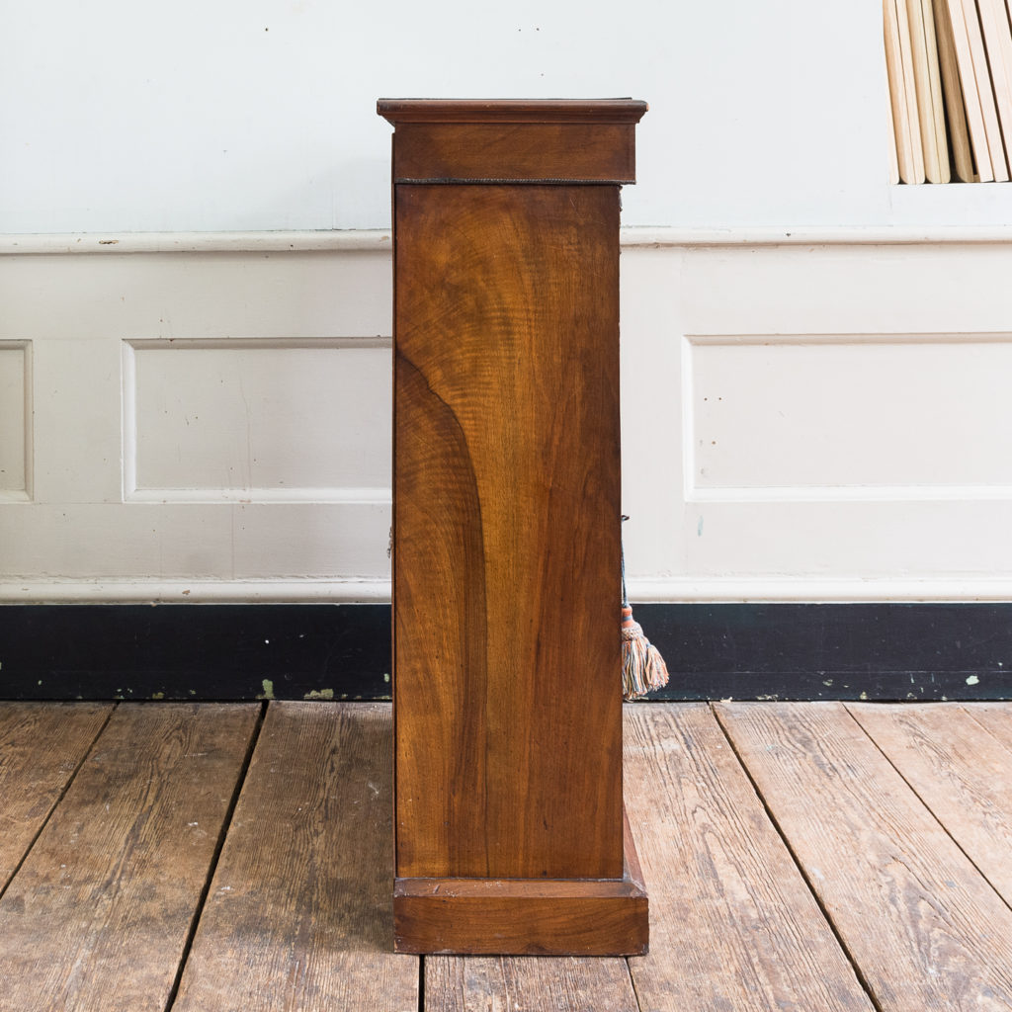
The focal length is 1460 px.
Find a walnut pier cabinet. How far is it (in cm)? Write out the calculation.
Pixel: (506, 531)
Endpoints: (506, 106), (512, 950)
Span in the image = sqrt((512 - 506)^2 + (950 - 106)^2) = 844 px
Physical span ≈ 100.4 cm
Distance from the camera = focal length * physical span / span in the image = 1460 * 100.4 / 844 = 173.7 cm
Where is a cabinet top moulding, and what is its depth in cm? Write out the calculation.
Pixel: (514, 138)
Endpoints: (394, 138), (633, 140)
Span in the image = sqrt((633 - 394)^2 + (140 - 138)^2) = 239 px
Physical span ≈ 27.7 cm
Distance from the camera = focal length * physical span / span in the image = 1460 * 27.7 / 239 = 169.2 cm
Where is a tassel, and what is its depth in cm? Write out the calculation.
Pixel: (639, 656)
Endpoints: (624, 516), (643, 694)
Span in the image = sqrt((643 - 624)^2 + (694 - 516)^2) = 179 px
Physical span ≈ 23.1 cm
Distance from the camera = focal length * physical span / span in the image = 1460 * 23.1 / 179 = 188.4 cm
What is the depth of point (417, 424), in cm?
173.5
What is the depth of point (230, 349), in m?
2.521
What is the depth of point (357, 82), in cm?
246.5
